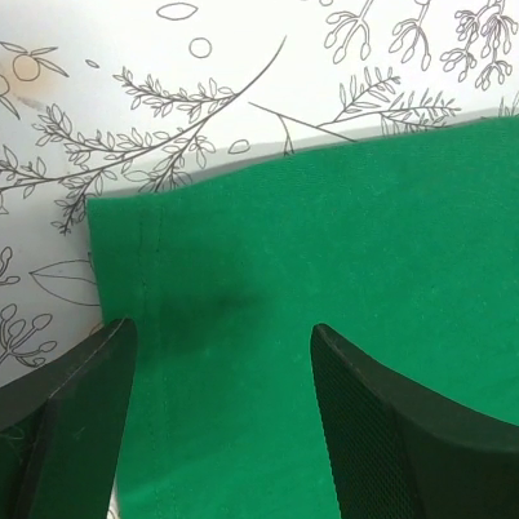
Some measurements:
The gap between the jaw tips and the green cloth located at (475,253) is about 112 millimetres.
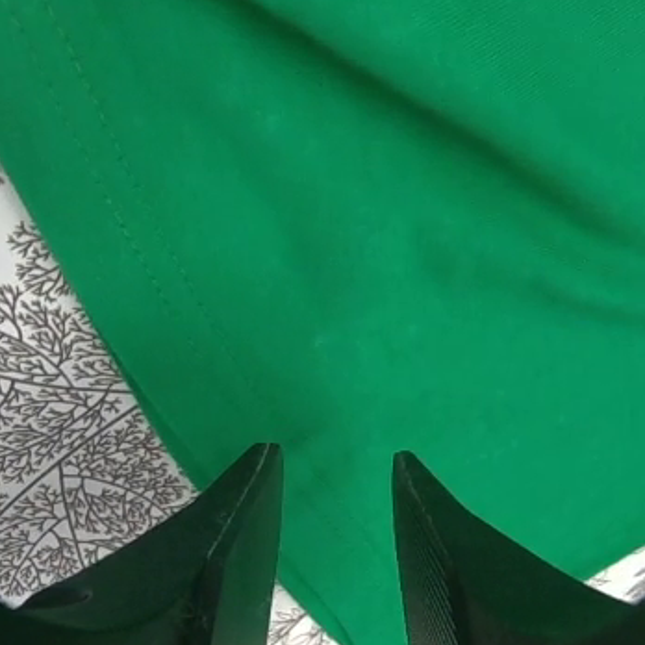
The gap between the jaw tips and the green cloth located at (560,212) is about 79 millimetres.
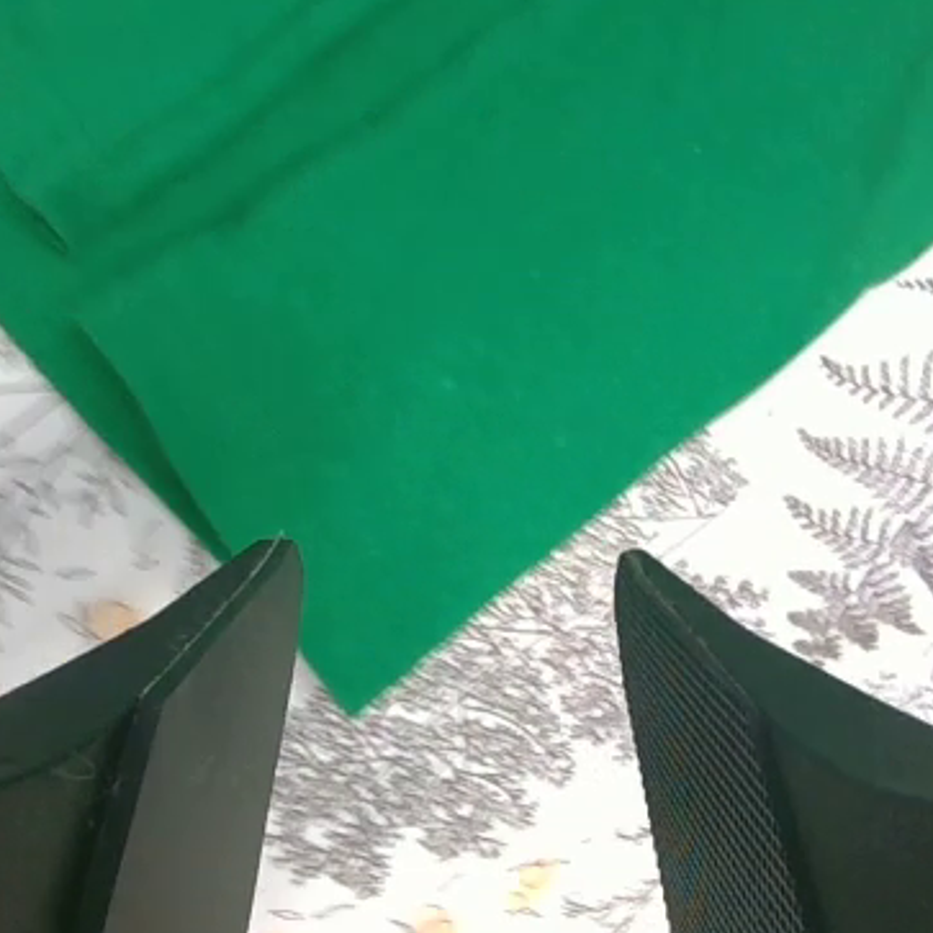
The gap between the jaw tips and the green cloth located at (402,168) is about 112 millimetres.
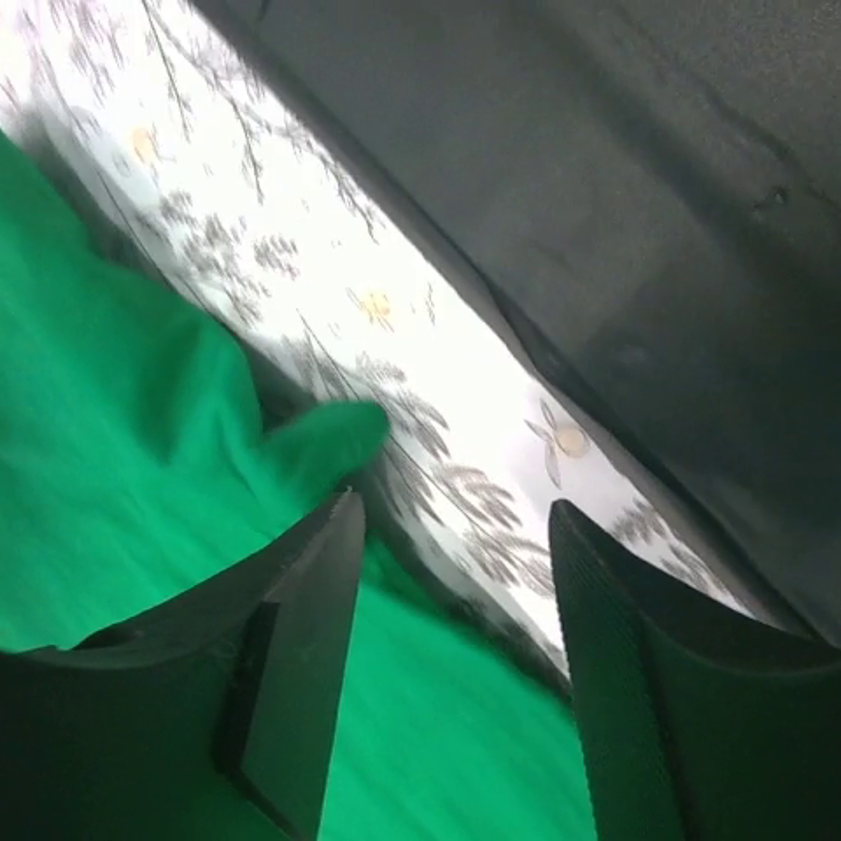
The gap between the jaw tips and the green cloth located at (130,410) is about 110 millimetres.
